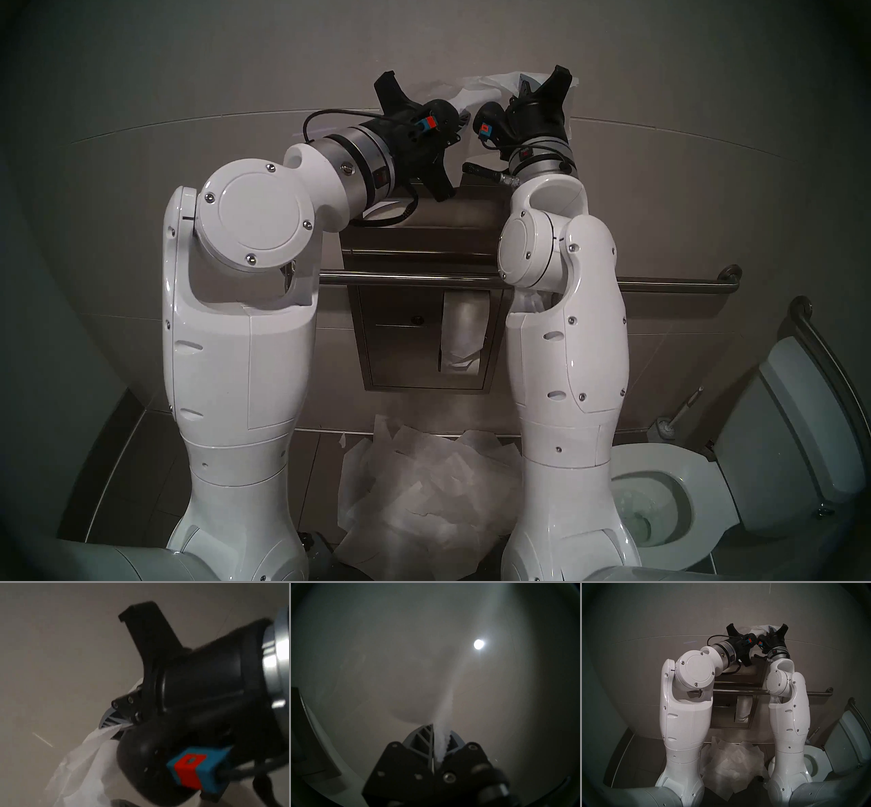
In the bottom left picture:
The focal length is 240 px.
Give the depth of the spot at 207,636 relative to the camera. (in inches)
25.7 inches
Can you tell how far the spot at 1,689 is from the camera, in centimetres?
37.0 centimetres
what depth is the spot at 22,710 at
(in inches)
14.3 inches
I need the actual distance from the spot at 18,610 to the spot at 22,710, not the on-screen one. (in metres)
0.240 metres
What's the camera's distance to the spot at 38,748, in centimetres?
33.8 centimetres
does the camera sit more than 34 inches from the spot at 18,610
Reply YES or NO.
NO
